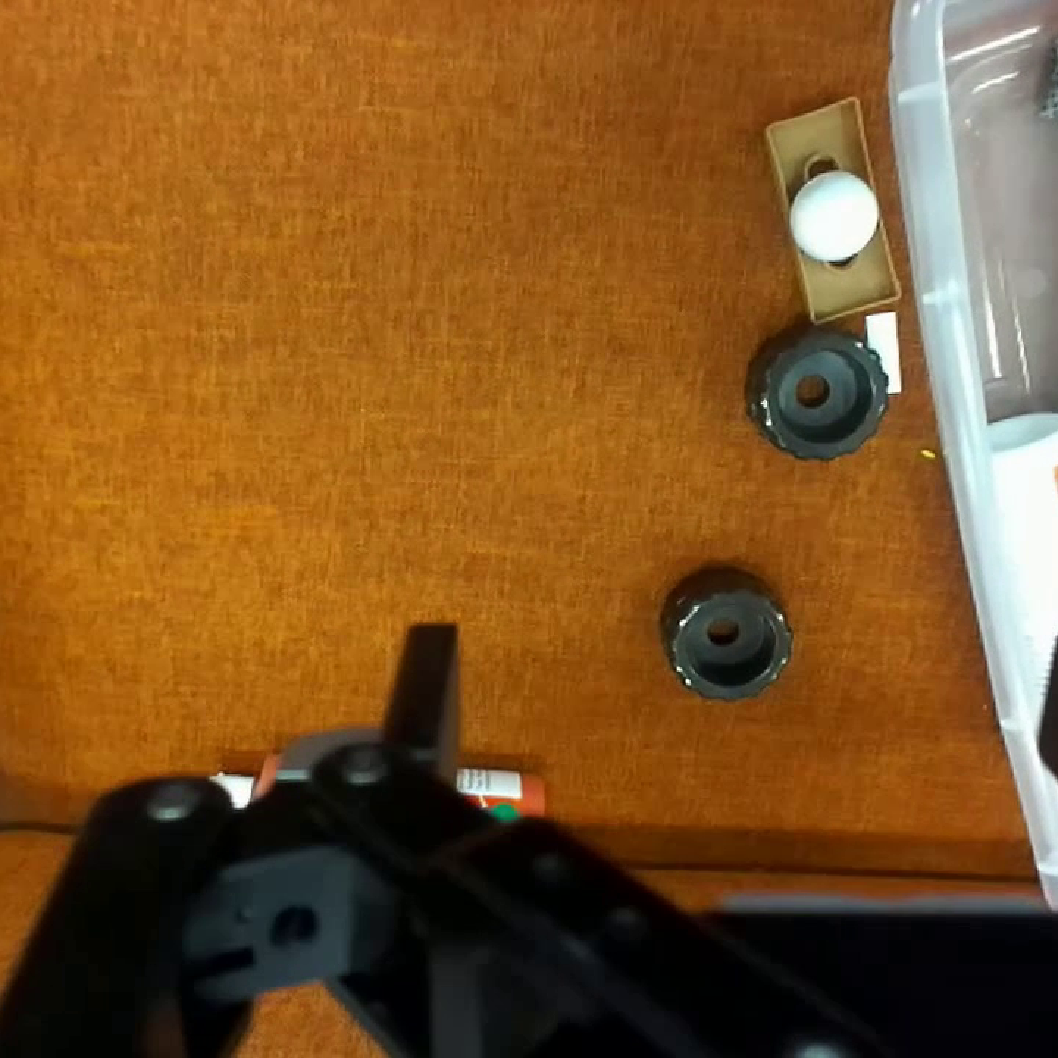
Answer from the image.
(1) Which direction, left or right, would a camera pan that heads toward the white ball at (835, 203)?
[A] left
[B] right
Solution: [B]
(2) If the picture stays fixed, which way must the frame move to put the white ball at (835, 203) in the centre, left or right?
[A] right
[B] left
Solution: [A]
